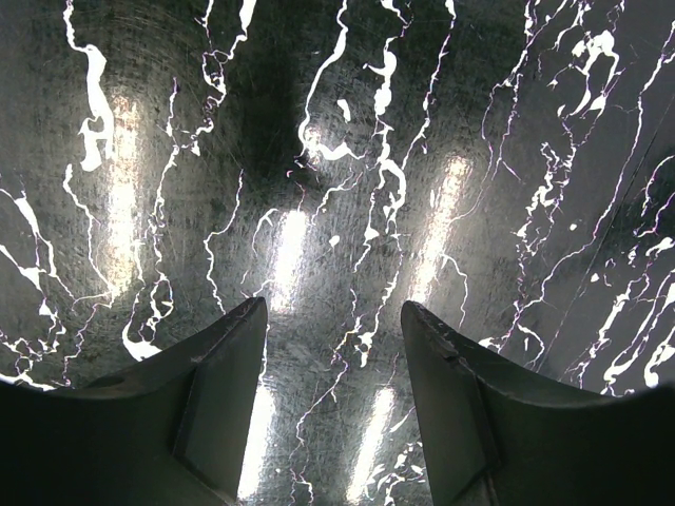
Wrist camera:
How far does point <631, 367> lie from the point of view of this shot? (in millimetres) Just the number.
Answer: 330
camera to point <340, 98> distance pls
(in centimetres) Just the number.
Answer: 19.7
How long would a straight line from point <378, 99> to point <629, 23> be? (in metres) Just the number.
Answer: 0.141
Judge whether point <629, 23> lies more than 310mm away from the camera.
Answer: no
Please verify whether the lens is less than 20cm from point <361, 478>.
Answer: no
